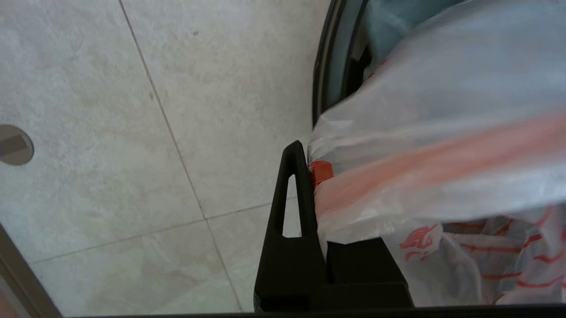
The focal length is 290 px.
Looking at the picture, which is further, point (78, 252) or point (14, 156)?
point (78, 252)

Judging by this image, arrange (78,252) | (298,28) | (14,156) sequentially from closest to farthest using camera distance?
(298,28), (14,156), (78,252)

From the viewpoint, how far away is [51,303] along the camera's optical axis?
1.632 ft

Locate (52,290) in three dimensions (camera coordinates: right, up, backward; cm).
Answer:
(-39.2, -21.7, -49.1)

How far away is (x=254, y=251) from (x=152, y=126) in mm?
239

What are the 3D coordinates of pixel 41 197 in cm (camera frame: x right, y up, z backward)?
(-35.9, -5.0, -42.9)

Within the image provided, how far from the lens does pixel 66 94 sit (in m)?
0.380

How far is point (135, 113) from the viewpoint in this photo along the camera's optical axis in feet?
1.272

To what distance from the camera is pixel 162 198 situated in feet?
1.400

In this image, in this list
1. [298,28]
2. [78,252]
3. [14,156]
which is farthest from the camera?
[78,252]

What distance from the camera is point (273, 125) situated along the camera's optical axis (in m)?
0.392

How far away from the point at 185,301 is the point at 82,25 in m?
0.435

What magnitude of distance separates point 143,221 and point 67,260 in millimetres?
156

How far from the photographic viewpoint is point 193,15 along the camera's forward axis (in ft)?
1.152

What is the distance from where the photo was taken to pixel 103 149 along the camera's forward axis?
15.90 inches

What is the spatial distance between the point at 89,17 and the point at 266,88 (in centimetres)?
23.1

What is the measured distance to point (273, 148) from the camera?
40.2cm

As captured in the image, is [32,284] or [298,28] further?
[32,284]

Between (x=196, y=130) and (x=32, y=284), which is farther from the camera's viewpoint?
(x=32, y=284)

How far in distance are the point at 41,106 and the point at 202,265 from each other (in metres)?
0.318

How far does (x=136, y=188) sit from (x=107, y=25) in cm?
21.8

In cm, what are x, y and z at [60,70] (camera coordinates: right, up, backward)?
(-28.6, 12.0, -37.0)

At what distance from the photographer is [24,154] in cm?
40.5
